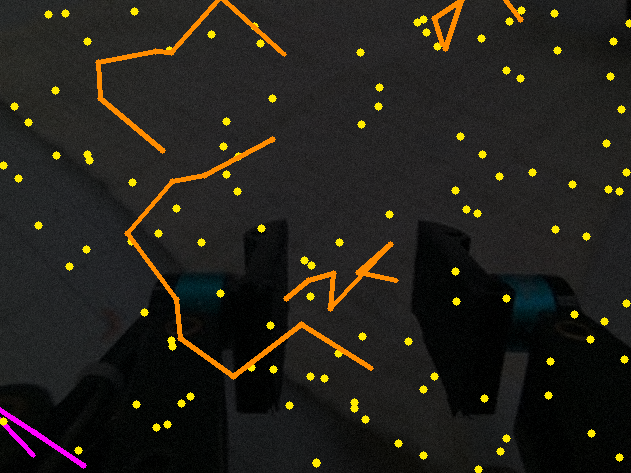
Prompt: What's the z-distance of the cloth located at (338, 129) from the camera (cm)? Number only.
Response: 20.4

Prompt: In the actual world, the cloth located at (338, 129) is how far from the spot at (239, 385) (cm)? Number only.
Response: 15.1

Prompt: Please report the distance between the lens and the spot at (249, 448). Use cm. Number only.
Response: 11.5

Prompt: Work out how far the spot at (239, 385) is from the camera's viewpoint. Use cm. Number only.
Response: 7.7

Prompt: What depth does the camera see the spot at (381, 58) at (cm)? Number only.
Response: 24.8

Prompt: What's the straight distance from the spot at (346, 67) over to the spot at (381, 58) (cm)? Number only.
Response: 2.6

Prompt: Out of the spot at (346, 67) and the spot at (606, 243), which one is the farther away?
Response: spot at (346, 67)

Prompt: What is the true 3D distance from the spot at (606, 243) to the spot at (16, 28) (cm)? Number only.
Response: 31.0

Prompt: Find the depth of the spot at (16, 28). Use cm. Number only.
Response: 23.0

